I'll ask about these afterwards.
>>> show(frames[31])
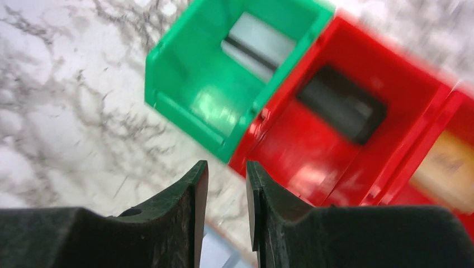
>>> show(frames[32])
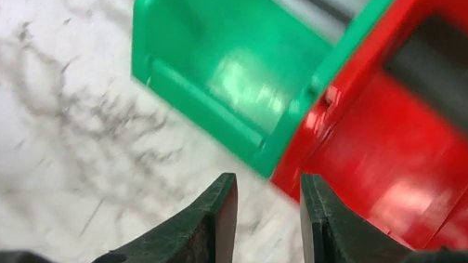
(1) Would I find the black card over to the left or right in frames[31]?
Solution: Right
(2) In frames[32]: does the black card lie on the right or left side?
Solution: Right
